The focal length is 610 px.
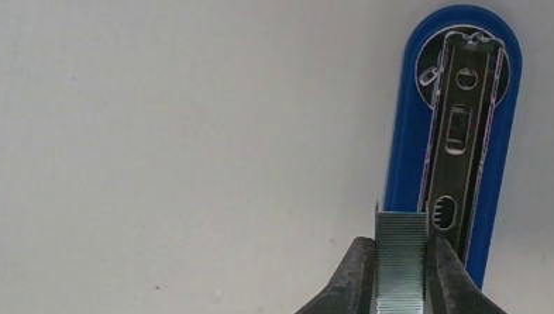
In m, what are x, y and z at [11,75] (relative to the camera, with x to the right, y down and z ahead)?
(-0.082, -0.026, 0.216)

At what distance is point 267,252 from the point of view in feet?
0.66

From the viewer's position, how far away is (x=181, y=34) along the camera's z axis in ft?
0.67

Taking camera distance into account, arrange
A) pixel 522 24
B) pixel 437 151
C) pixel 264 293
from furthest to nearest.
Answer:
1. pixel 264 293
2. pixel 522 24
3. pixel 437 151

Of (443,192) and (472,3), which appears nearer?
(443,192)

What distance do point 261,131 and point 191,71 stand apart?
29mm

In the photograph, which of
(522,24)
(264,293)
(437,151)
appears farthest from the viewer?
(264,293)

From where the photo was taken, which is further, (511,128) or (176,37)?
(176,37)

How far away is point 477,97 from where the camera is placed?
15.4cm

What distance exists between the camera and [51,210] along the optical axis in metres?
0.21

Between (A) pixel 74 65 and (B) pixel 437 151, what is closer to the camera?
(B) pixel 437 151

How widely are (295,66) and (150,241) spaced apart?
74mm

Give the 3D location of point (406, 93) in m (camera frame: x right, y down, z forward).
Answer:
(0.041, -0.020, 0.187)

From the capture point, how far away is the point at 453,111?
0.16 m

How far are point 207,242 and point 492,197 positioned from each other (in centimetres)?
9.3

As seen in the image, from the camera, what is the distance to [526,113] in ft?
0.60

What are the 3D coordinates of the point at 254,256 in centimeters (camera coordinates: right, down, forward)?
(-0.6, 3.3, 20.2)

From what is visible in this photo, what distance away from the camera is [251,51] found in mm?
200

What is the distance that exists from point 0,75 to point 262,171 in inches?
3.51

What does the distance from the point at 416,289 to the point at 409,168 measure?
0.197 ft

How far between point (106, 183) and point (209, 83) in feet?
0.15

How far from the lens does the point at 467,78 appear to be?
0.15 meters

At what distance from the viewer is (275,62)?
7.81 inches
